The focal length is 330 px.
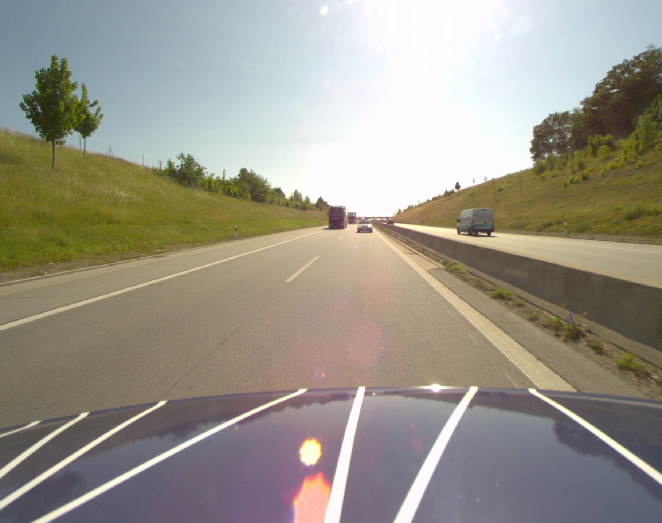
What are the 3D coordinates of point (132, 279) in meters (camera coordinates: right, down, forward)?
(-6.00, 0.45, 10.94)

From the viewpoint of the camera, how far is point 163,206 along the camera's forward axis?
27297 millimetres

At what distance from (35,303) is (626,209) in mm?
35814

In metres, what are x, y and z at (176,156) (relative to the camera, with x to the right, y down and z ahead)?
(-19.78, -13.88, 43.80)

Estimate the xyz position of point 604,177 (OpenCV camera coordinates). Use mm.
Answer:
(35067, -10602, 38161)

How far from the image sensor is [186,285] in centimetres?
953

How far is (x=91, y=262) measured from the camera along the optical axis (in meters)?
14.4

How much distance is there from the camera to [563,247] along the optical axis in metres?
16.4

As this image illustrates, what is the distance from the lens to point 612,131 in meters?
60.2

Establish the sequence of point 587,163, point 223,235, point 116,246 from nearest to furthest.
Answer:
point 116,246, point 223,235, point 587,163

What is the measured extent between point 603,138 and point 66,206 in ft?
248

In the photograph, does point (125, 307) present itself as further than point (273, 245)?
No

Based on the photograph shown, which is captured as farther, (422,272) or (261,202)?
(261,202)

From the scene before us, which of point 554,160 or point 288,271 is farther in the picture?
point 554,160

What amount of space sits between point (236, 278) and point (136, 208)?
1759 centimetres

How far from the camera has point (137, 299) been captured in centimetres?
806

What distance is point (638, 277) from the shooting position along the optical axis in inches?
331

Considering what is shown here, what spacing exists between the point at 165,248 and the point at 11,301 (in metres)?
10.8

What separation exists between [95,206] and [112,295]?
44.3ft

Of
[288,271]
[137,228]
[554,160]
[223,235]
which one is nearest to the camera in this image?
[288,271]

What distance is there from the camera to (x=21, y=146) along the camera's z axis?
2476 cm

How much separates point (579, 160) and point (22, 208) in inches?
2718

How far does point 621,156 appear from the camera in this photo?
146ft
